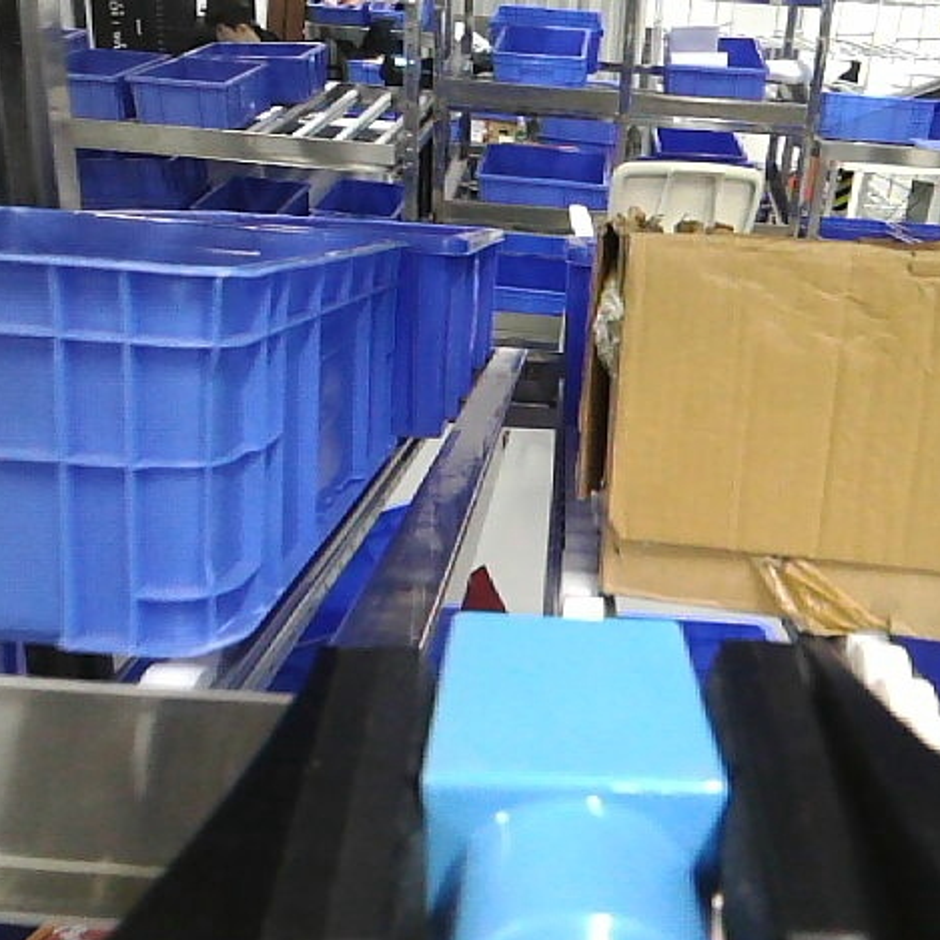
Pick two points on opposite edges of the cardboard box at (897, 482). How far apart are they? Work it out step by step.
Physical size ≈ 18.6 cm
Endpoints: (889, 622), (913, 248)
Size in the image = √((913 - 889)² + (622 - 248)²) = 375 px
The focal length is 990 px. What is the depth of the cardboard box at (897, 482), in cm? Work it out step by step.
Depth = focal length × physical size / size in the image = 990 × 18.6 / 375 = 49.1 cm
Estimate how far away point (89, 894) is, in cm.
33.1
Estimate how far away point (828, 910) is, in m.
0.07
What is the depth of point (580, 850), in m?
0.09
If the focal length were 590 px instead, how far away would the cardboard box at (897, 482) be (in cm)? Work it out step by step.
Depth = focal length × physical size / size in the image = 590 × 18.6 / 375 = 29.3 cm
